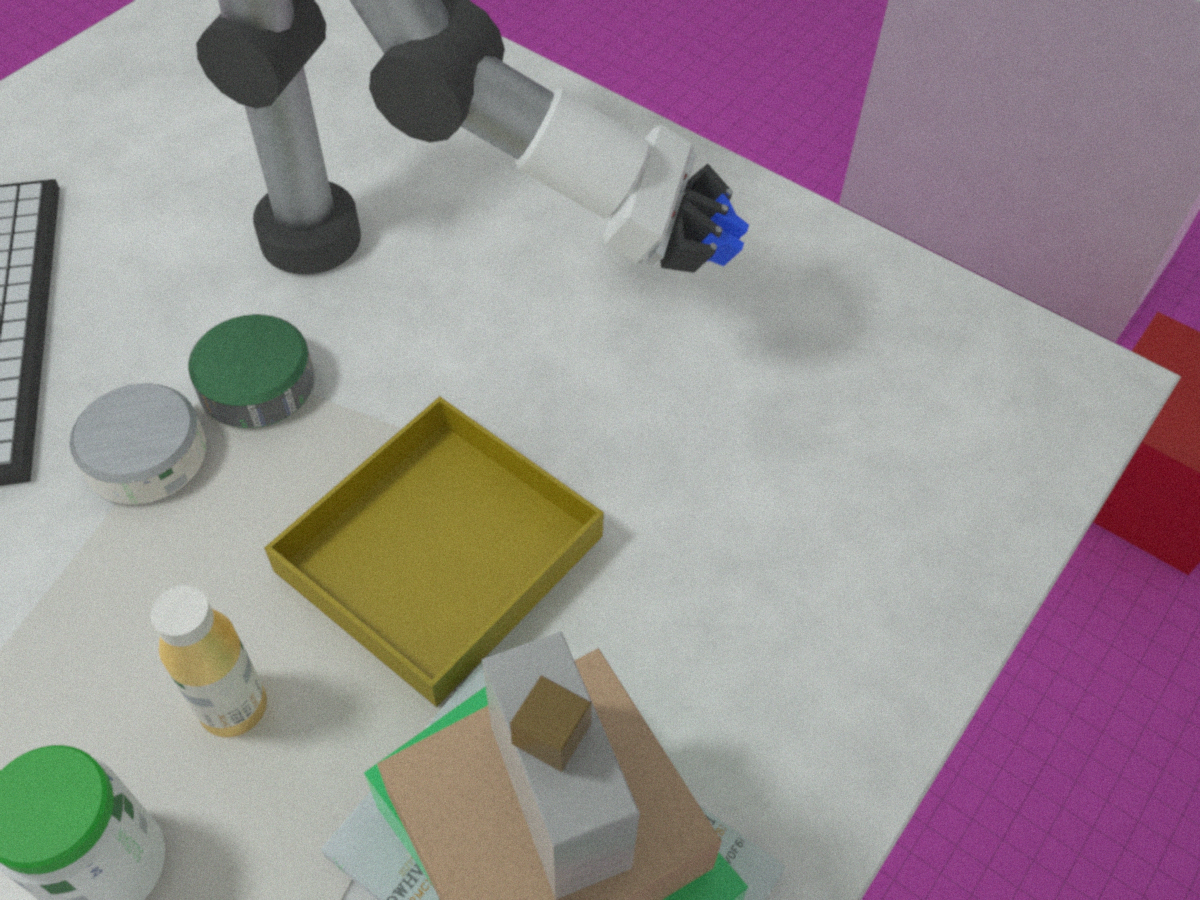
depth separation the block at x=551, y=723 to the can at x=251, y=370 (m):
0.351
straight-line distance the point at x=534, y=687 to the can at x=251, y=370 (m):
0.435
the box at x=576, y=799 / the block at x=551, y=723 distance (m):
0.036
the box at x=576, y=799 depth from viewpoint (m):
0.514
the point at x=1097, y=271 z distance from camera (m):
2.071
viewer distance to the point at x=542, y=523 (m):
0.826
the point at x=276, y=418 range from camera (m):
0.867
